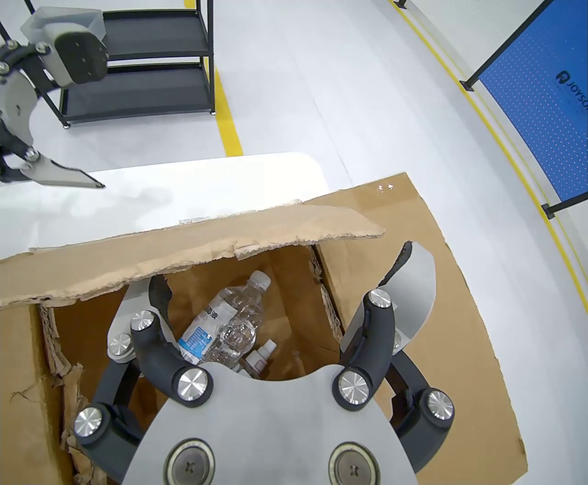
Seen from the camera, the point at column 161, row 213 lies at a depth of 14 inches.
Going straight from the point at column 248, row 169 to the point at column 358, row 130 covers 51 inches.
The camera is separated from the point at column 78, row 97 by 42 inches.
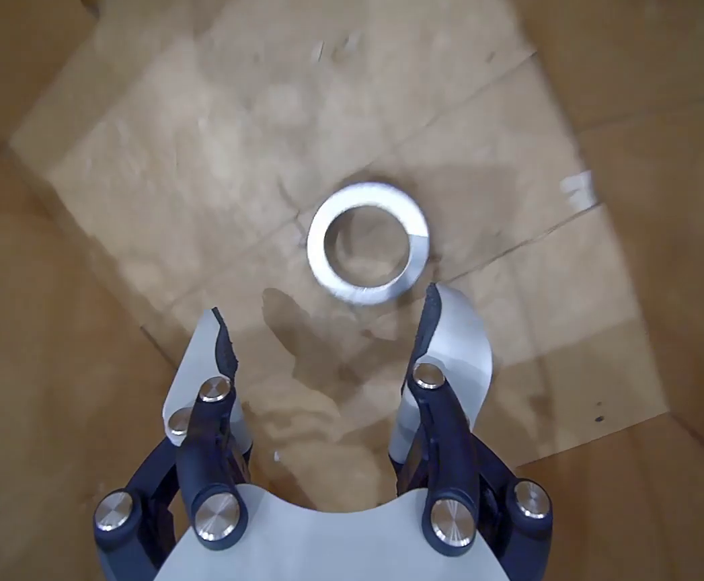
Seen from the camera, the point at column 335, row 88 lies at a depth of 14 inches.
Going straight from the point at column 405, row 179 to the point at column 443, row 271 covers 5 inches.
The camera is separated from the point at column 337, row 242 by 15 inches.
